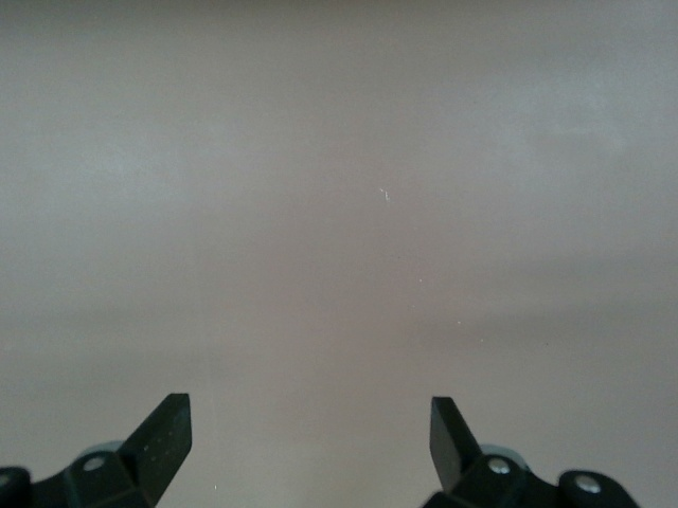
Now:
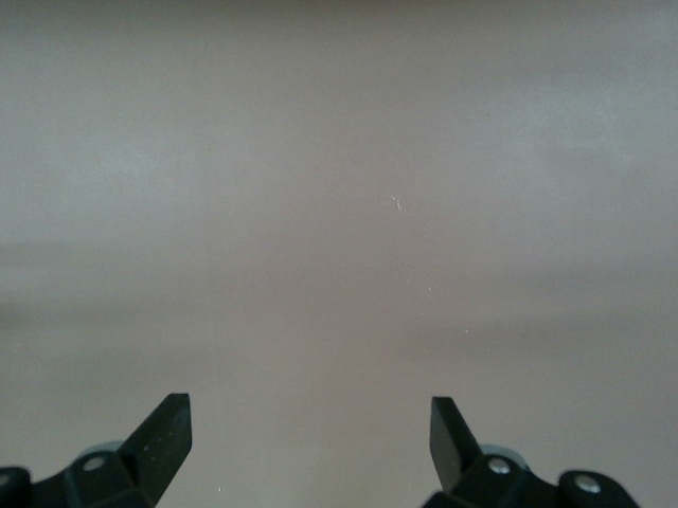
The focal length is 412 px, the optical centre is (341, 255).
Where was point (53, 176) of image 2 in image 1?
[37, 177]
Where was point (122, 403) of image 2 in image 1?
[115, 405]
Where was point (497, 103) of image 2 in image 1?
[484, 90]
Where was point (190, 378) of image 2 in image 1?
[184, 378]
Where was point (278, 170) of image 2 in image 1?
[264, 165]
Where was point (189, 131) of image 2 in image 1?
[172, 128]
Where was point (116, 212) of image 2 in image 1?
[102, 212]
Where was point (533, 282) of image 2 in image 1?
[526, 271]
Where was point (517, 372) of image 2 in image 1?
[512, 362]
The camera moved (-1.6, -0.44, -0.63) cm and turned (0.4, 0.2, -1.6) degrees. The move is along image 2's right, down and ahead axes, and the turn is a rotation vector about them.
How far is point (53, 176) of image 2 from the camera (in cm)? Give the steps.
Match in image 1: (37, 177)
Lens distortion: small
Corrected for the turn = (37, 177) rotated by (-0.4, -0.2, 1.6) degrees = (37, 171)
Parallax in x = 37 - 53 = -16 px
Pixels from centre = 37 - 341 = -304 px
Depth = (focal length · move right - pixels from centre · move ahead) / parallax = (412 · (-1.6) - (-304) · (-0.63)) / (-16) = (-659.2 - 191.52) / (-16) = -850.72 / (-16) = 53.2 cm
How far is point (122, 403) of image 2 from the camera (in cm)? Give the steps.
Match in image 1: (115, 405)
Lens distortion: small
Corrected for the turn = (115, 405) rotated by (-0.4, -0.2, 1.6) degrees = (108, 402)
Parallax in x = 108 - 122 = -14 px
Pixels from centre = 108 - 341 = -233 px
Depth = (focal length · move right - pixels from centre · move ahead) / parallax = (412 · (-1.6) - (-233) · (-0.63)) / (-14) = (-659.2 - 146.79) / (-14) = -805.99 / (-14) = 57.6 cm
